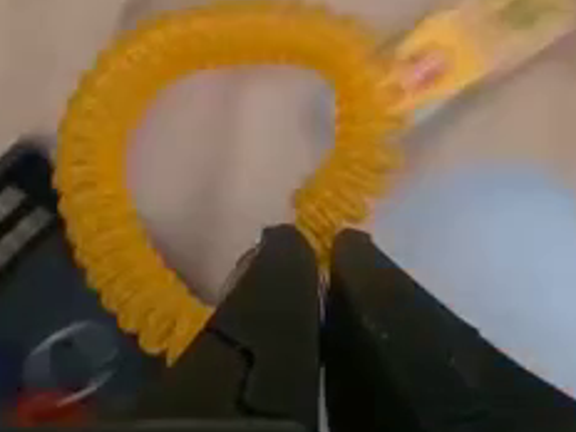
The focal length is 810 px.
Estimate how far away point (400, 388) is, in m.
0.066
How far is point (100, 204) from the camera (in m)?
0.110
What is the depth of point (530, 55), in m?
0.306
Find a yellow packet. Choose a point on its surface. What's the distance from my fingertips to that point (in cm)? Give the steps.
Where the fingertips would meet: pixel (329, 260), depth: about 10.9 cm
Yellow packet: pixel (472, 40), depth: about 29.5 cm
Forward = object depth - fingertip depth = 29.5 - 10.9 = 18.6 cm
Right of the fingertips: about 7.1 cm
Down from the fingertips: about -4.8 cm
Distance = sqrt(forward^2 + right^2 + down^2) = sqrt(18.6^2 + 7.1^2 + (-4.8)^2) = 20.5 cm
